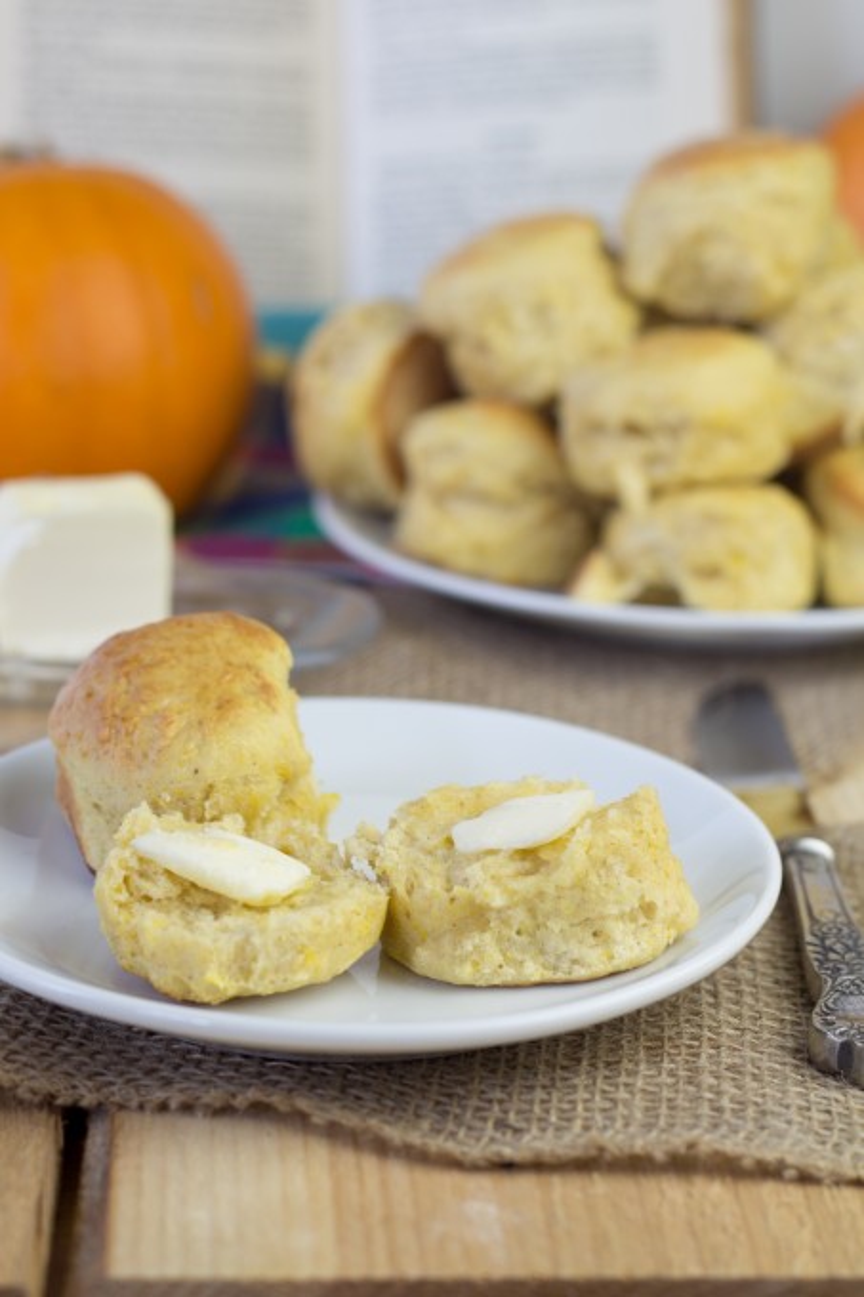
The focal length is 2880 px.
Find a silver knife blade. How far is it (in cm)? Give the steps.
Position in the image: (752, 754)
Opposite edges: (714, 689), (798, 832)
Apparent span = sqrt((798 - 714)^2 + (832 - 689)^2) = 166 px
Physical span ≈ 4.2 cm
Distance = focal length * physical span / apparent span = 2880 * 4.2 / 166 = 72.9 cm
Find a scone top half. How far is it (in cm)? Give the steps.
Position in the image: (184, 731)
Opposite edges: (50, 735), (298, 729)
Apparent span = sqrt((298 - 50)^2 + (735 - 729)^2) = 248 px
Physical span ≈ 5.1 cm
Distance = focal length * physical span / apparent span = 2880 * 5.1 / 248 = 59.2 cm
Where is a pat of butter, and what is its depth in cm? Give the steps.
Position in the image: (226, 864)
Opposite edges: (132, 840), (304, 884)
Apparent span = sqrt((304 - 132)^2 + (884 - 840)^2) = 178 px
Physical span ≈ 3.4 cm
Distance = focal length * physical span / apparent span = 2880 * 3.4 / 178 = 55.0 cm
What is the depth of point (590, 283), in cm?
87.7
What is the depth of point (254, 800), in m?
0.58
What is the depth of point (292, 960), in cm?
53.2
